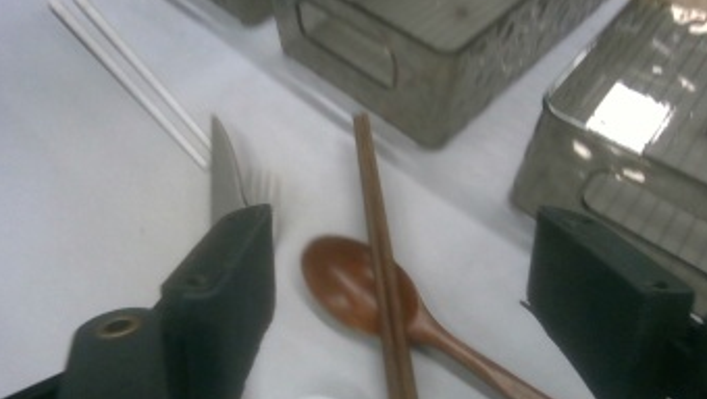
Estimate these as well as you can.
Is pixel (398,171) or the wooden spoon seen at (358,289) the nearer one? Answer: the wooden spoon seen at (358,289)
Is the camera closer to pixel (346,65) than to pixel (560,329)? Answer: no
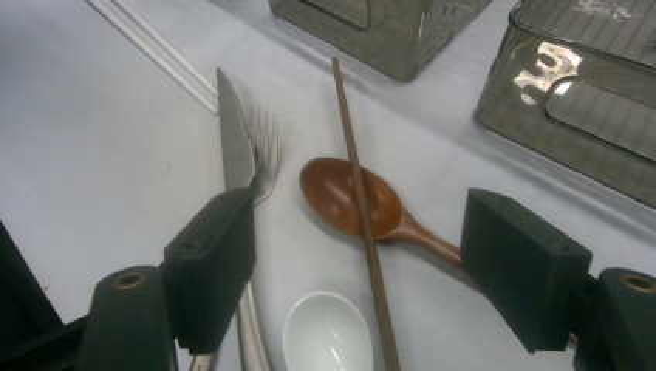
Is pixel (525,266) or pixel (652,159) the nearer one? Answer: pixel (525,266)
